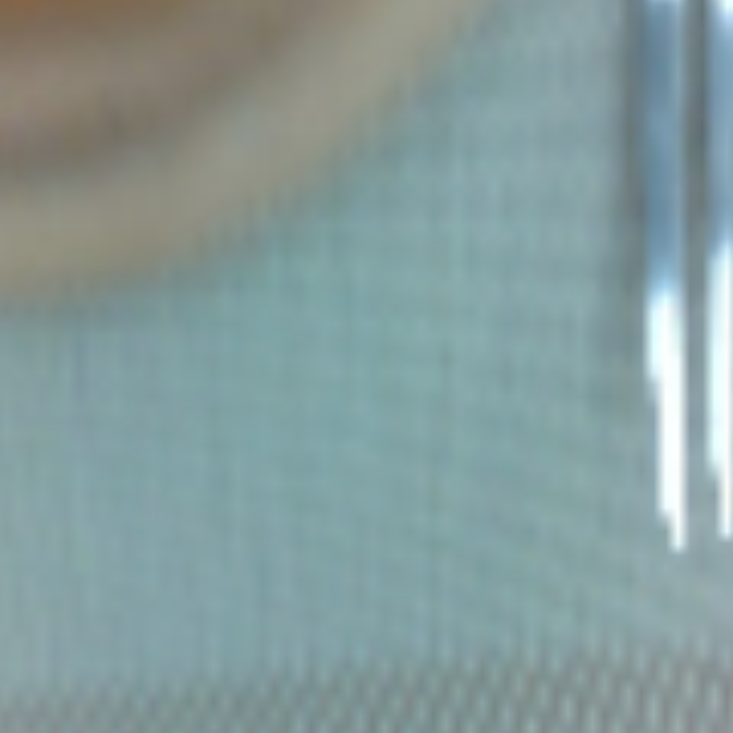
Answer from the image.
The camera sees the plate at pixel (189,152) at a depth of 15.8 centimetres.
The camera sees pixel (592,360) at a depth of 17.0 centimetres.
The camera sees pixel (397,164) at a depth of 16.2 centimetres.
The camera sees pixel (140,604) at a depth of 18.0 centimetres.
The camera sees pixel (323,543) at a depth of 17.8 centimetres.
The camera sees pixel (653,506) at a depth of 17.7 centimetres.
